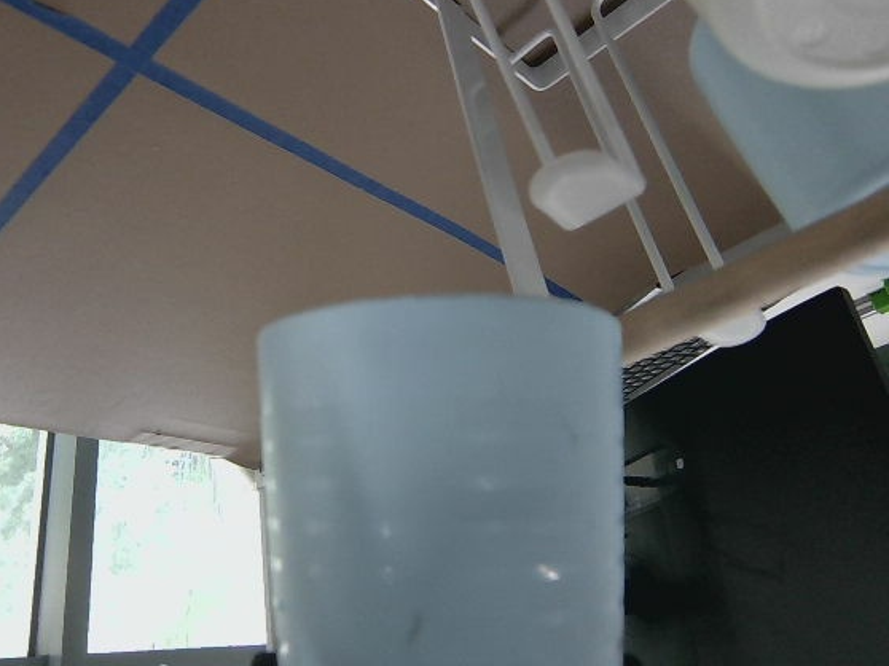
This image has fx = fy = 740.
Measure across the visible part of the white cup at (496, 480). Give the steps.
Physical size ≈ 5.5 cm
Opposite edges: (266, 480), (620, 480)
Size in the image = 620 - 266 = 354 px
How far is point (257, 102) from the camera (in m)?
0.338
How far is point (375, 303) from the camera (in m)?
0.103
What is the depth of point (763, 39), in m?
0.128
